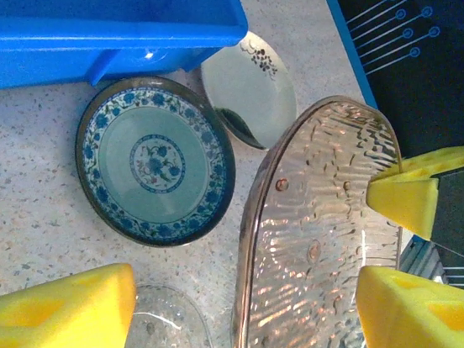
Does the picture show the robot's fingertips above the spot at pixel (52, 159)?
no
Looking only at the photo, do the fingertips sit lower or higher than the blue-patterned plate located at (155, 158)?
lower
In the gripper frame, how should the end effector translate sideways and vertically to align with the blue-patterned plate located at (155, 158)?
left by 80 millimeters, down by 55 millimeters
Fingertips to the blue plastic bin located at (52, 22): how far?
158 millimeters
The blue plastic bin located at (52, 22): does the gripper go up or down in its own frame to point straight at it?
up
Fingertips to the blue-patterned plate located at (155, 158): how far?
214 millimeters
